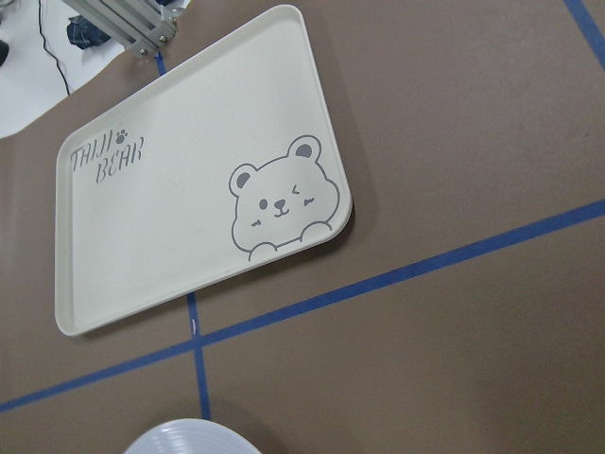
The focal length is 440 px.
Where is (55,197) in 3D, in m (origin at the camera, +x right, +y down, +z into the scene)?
(-0.330, -0.038, 0.580)

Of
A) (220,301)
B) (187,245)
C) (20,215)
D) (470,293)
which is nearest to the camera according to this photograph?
(470,293)

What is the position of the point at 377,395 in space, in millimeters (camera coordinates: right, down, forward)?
(55, 126, 324)

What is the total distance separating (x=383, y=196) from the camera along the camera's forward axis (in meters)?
0.360

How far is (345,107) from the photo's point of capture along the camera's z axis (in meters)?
0.398

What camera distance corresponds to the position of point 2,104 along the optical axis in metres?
0.951

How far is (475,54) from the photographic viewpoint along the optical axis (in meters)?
0.351

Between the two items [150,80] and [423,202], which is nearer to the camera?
[423,202]

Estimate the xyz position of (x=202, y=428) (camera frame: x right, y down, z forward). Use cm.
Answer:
(-8.0, 16.1, 34.5)

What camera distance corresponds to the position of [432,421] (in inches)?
11.90

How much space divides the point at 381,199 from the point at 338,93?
0.378 feet

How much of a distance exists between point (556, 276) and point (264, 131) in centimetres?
28.3

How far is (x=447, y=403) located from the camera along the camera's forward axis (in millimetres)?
301

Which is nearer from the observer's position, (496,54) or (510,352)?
(510,352)

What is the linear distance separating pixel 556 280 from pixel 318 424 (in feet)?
0.662

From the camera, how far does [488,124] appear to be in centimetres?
33.3

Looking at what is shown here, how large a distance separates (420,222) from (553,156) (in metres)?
0.102

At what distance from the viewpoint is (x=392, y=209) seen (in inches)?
13.91

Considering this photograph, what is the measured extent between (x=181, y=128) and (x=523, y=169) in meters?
0.352

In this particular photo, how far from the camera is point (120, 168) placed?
0.527 m

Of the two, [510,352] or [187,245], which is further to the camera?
[187,245]

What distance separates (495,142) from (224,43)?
0.312 m

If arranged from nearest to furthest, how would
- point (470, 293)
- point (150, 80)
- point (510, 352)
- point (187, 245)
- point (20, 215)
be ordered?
point (510, 352) < point (470, 293) < point (187, 245) < point (150, 80) < point (20, 215)
